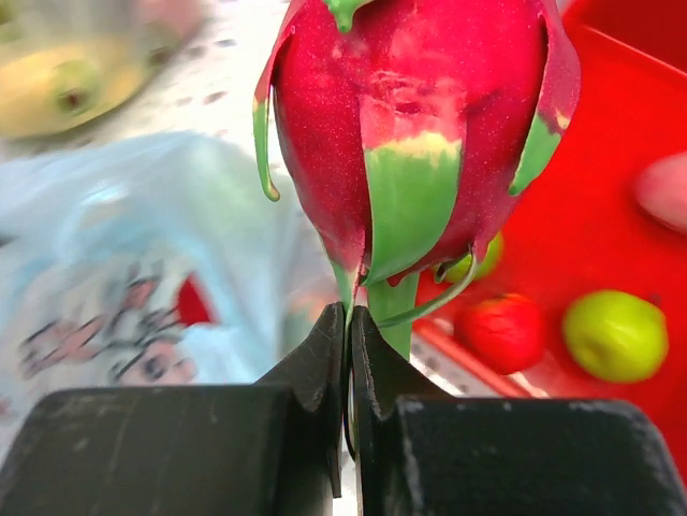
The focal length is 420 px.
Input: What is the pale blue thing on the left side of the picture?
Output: It is a pale blue plastic package with a cartoon printed on it.
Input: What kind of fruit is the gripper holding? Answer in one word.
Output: Pitaya
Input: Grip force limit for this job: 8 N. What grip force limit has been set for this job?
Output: 8 N
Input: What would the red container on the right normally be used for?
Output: It is normally used for holding or carrying items such as fruit.
Input: I'm trying to figure out if the green fruit at pixel [614, 334] or pixel [2, 171] is closer to the camera. Which?
Output: pixel [2, 171]
Input: What depth would a depth sensor at the camera report for the red fruit at pixel [503, 332]?
Output: 33.4 cm
